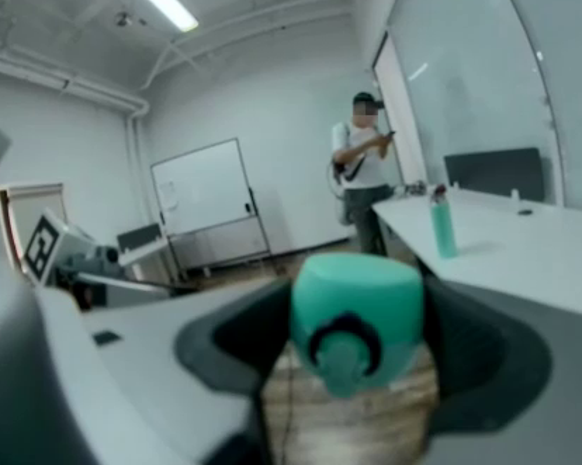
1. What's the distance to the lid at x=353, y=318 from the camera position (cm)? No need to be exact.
7
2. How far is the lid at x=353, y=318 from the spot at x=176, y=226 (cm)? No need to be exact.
295
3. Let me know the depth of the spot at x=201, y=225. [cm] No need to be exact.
259
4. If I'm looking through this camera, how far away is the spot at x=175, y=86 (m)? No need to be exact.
2.97
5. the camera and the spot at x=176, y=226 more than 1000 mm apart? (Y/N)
Y
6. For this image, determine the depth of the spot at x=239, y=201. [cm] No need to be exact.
243
